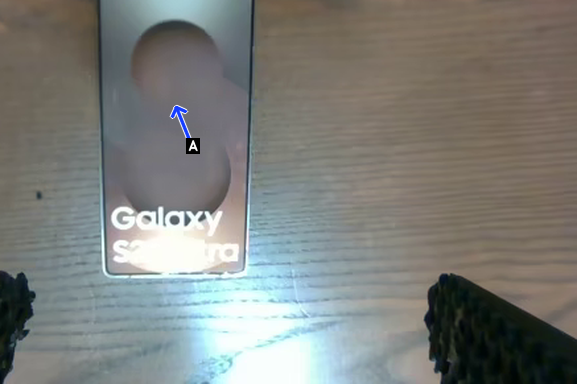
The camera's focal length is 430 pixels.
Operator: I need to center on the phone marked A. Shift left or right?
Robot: Left!
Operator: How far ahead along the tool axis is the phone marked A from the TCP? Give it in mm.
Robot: Close to 135 millimetres.
